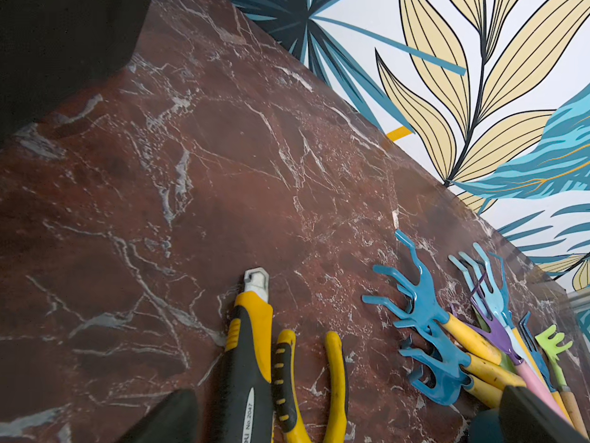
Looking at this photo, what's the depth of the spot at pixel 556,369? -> 18.4 in
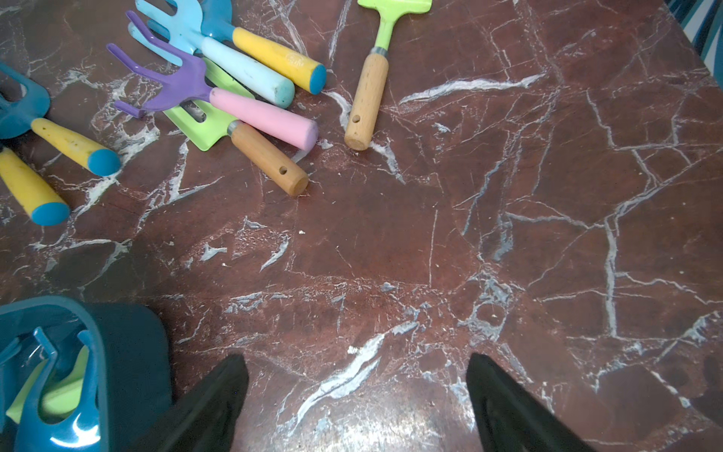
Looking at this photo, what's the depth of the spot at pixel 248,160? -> 9.7 in
